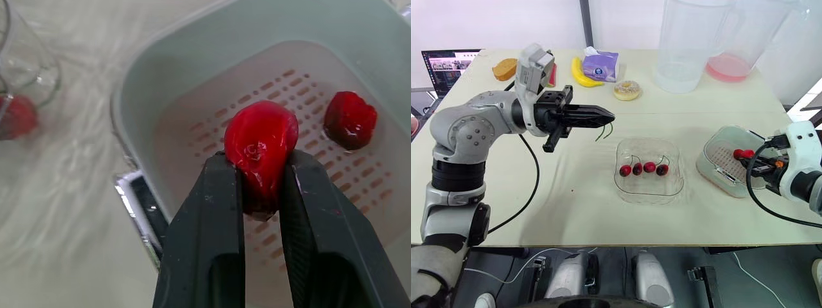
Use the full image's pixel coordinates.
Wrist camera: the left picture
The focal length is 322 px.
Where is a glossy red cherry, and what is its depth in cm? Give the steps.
Position in the image: (261, 143)
Edges: (224, 149), (284, 166)
Apparent size = sqrt((284 - 224)^2 + (166 - 149)^2) = 62 px
Physical size: about 1.6 cm
Depth = focal length * physical size / apparent size = 322 * 1.6 / 62 = 8.3 cm
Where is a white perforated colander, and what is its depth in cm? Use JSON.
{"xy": [308, 86], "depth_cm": 20.0}
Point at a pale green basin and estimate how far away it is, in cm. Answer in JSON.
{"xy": [202, 66], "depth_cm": 18.5}
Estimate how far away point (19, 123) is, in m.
0.201
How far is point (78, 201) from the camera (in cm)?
19.5
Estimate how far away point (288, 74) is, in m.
0.202
